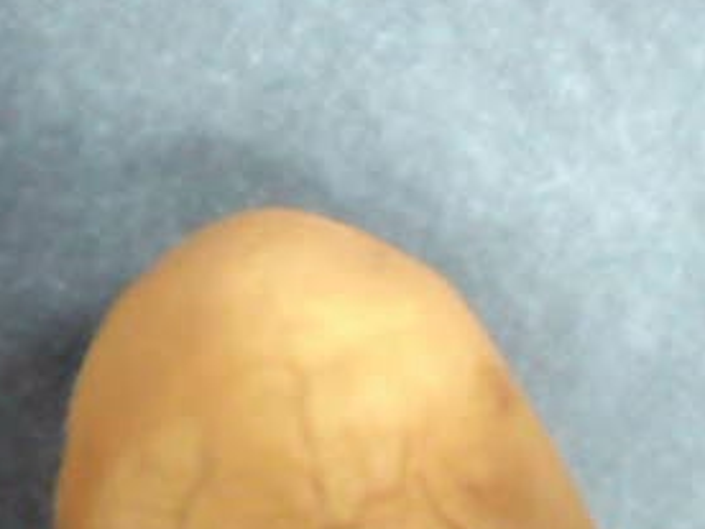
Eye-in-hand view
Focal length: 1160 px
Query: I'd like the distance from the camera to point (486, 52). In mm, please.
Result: 164 millimeters
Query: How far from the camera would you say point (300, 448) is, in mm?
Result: 102 millimeters
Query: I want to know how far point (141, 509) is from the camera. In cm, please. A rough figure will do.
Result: 10 centimeters
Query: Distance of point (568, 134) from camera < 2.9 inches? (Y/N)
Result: N
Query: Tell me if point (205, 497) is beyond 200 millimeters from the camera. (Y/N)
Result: N
